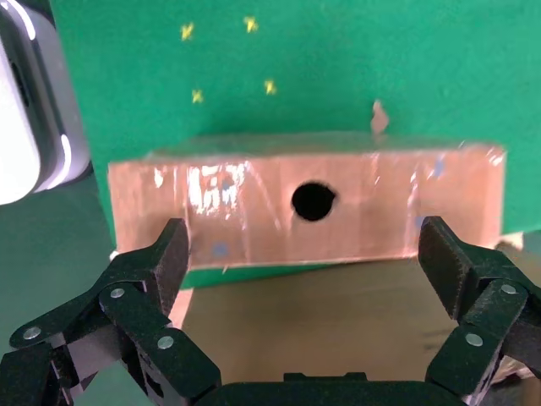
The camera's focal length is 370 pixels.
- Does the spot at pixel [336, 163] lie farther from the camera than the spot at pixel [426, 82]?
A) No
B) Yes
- A
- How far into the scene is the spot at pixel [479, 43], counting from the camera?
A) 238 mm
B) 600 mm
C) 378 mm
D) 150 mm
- C
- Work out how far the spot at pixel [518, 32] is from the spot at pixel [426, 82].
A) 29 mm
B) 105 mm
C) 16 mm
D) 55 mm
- B
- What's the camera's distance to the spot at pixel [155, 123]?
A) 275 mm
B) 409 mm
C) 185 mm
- B
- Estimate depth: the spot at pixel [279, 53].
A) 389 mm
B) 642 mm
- A
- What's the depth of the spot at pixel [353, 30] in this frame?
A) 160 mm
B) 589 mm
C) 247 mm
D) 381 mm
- D
